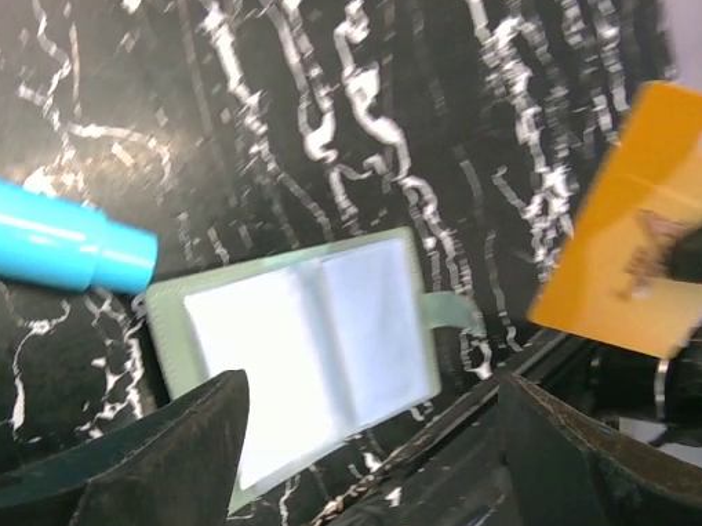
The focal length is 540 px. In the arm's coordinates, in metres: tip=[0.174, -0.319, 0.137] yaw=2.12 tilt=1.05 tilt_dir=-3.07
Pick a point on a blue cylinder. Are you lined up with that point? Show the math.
Blue cylinder: at (7, 231)
Spot straight below the gripper: (200, 361)
Offset right in the picture ≈ -0.077 m
Offset up in the picture ≈ 0.047 m
Picture right, in the arm's axes = (cos(yaw), sin(yaw)) = (cos(2.12), sin(2.12)) = (-0.522, 0.853)
Picture up, in the arm's axes = (-sin(yaw), cos(yaw)) = (-0.853, -0.522)
Move = offset right × picture right + offset up × picture up = -0.077 × (-0.522, 0.853) + 0.047 × (-0.853, -0.522) = (0.000, -0.090) m
Target = tip + move = (0.174, -0.319) + (0.000, -0.090) = (0.174, -0.409) m
Distance to move = √(0.000² + (-0.090)²) = 0.090 m
Lined up (within 0.02 m)? 0.090 ≥ 0.02, so no
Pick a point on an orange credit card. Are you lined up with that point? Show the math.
Orange credit card: at (697, 152)
Spot straight below the gripper: (200, 361)
Offset right in the picture ≈ 0.070 m
Offset up in the picture ≈ 0.067 m
Picture right, in the arm's axes = (cos(yaw), sin(yaw)) = (cos(2.12), sin(2.12)) = (-0.522, 0.853)
Picture up, in the arm's axes = (-sin(yaw), cos(yaw)) = (-0.853, -0.522)
Move = offset right × picture right + offset up × picture up = 0.070 × (-0.522, 0.853) + 0.067 × (-0.853, -0.522) = (-0.094, 0.025) m
Target = tip + move = (0.174, -0.319) + (-0.094, 0.025) = (0.080, -0.294) m
Distance to move = √((-0.094)² + 0.025²) = 0.097 m
Lined up (within 0.02 m)? 0.097 ≥ 0.02, so no
